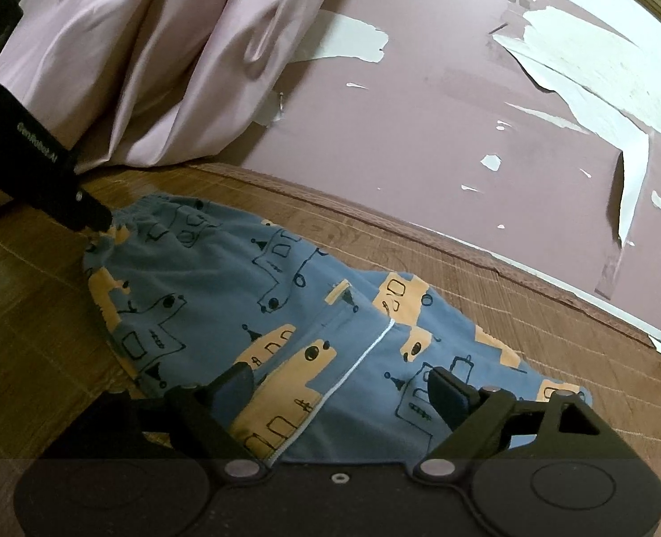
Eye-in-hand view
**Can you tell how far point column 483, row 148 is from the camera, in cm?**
Approximately 40.5 cm.

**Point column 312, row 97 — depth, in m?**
Depth: 0.432 m.

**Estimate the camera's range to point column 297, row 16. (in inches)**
Approximately 12.5 in.

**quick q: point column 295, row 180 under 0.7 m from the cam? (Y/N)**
Y.

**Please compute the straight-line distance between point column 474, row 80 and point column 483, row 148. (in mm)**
Close to 98 mm.

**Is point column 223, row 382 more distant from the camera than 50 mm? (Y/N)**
Y.

